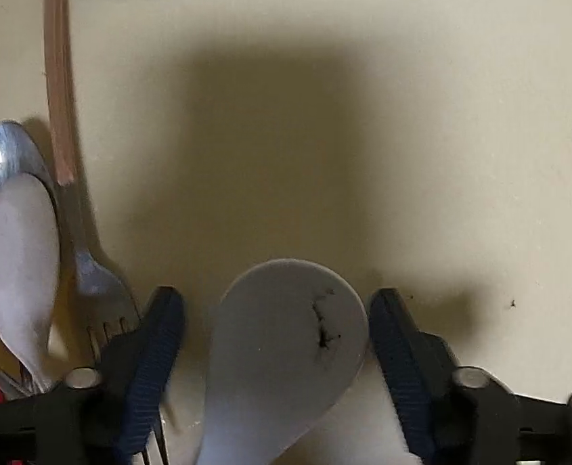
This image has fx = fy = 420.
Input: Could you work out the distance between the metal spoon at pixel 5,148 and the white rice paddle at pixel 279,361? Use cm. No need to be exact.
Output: roughly 12 cm
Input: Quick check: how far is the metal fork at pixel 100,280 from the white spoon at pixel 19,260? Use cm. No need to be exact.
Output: That's roughly 3 cm.
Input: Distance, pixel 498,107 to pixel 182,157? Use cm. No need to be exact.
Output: Roughly 12 cm in a straight line.
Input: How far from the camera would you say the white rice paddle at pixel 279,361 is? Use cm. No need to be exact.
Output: Around 11 cm.
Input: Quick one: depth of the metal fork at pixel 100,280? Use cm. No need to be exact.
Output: 12 cm from the camera.
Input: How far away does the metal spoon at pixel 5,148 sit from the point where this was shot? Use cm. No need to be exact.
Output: That's 12 cm.
